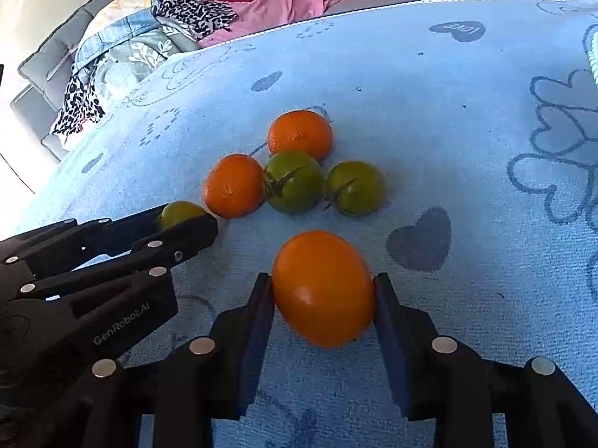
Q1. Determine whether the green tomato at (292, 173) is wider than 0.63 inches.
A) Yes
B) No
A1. A

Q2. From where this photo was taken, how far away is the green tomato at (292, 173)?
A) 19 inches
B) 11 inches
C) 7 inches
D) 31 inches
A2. C

